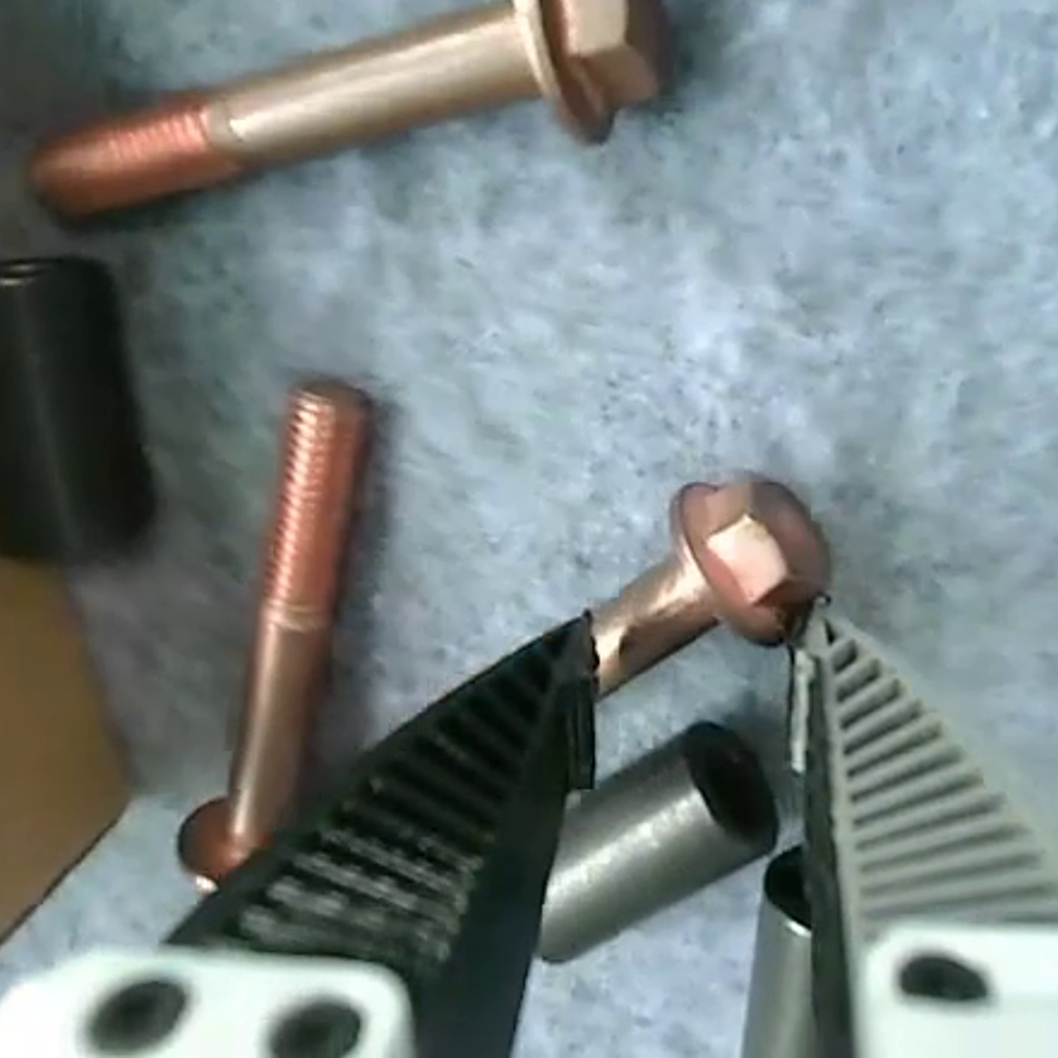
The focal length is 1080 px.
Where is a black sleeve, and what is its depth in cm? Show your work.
Location: (46, 406)
Edges: (17, 259), (78, 563)
Span in pixels = √((78 - 17)² + (563 - 259)²) = 310 px
True span ≈ 3.7 cm
Depth = focal length × true span / span in pixels = 1080 × 3.7 / 310 = 12.9 cm
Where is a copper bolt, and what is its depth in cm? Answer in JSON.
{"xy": [704, 581], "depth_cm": 12.1}
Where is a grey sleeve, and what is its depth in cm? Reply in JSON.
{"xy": [660, 838], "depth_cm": 13.4}
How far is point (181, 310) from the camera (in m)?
0.134
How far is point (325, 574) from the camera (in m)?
0.137
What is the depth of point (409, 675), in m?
0.147
